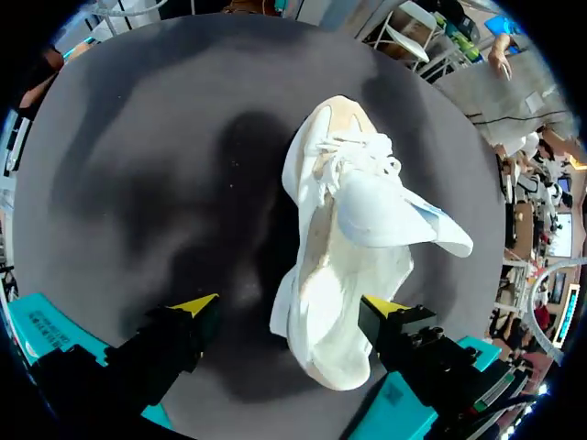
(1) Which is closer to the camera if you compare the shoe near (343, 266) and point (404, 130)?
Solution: The shoe near (343, 266).
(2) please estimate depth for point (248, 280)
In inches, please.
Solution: 8.1 inches.
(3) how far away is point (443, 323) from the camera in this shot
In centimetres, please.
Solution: 28.0 centimetres.
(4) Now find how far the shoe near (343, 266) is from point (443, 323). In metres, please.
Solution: 0.335 metres.
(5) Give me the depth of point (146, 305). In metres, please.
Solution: 0.178 metres.
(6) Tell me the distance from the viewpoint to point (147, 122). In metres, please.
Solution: 0.175 metres.
